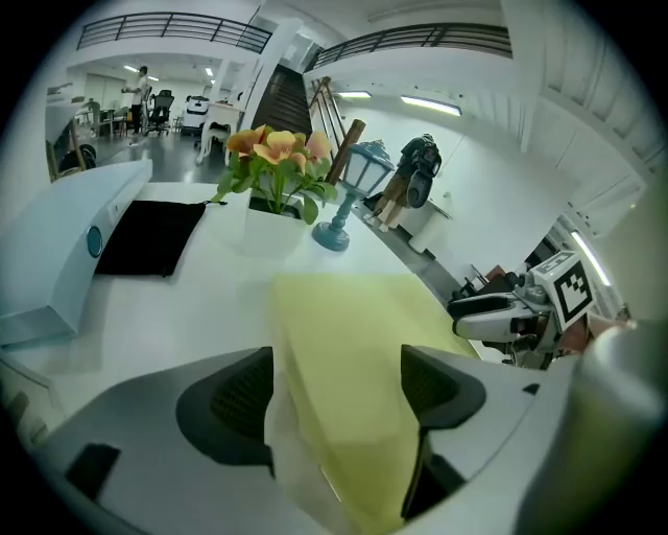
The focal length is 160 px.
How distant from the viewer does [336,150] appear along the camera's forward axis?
7.566 ft

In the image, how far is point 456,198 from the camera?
207.4 centimetres

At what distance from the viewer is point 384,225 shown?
7.573ft

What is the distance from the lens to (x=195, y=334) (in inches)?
3.83

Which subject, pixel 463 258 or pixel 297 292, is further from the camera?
pixel 463 258

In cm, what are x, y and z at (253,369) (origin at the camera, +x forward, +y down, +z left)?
(7.8, 5.9, 5.0)

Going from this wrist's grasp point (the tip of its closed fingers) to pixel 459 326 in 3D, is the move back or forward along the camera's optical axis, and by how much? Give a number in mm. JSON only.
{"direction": "forward", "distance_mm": 40}

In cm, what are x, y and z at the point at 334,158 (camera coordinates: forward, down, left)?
(225.5, -183.2, 3.7)

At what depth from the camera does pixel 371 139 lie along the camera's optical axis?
3.038 metres

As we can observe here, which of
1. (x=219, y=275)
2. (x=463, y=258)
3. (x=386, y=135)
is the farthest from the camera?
(x=386, y=135)

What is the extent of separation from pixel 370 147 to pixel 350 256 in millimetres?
184

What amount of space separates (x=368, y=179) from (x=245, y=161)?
6.32 inches

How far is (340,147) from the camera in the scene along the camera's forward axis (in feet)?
6.974

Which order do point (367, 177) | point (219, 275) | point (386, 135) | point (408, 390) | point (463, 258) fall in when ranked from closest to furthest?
point (408, 390), point (219, 275), point (367, 177), point (463, 258), point (386, 135)

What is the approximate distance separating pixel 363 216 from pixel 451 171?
1.740 m

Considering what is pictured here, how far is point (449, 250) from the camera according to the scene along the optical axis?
2.279 metres

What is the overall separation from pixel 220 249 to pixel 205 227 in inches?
2.11

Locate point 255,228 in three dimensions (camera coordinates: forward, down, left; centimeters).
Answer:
(15.6, -4.6, 8.8)

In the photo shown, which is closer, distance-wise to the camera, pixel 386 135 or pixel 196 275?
pixel 196 275

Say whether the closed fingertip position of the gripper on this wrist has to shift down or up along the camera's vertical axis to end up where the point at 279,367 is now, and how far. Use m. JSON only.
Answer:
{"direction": "down", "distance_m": 0.023}

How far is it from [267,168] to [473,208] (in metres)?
2.966

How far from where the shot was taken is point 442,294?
2.363 m

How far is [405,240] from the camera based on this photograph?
2.517 m

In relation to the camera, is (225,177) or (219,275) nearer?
(225,177)

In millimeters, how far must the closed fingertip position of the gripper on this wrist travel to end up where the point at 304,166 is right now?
161

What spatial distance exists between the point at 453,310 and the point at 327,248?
9.35 inches

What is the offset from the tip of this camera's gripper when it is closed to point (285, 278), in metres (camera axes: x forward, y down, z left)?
(0.052, -0.045, 0.062)
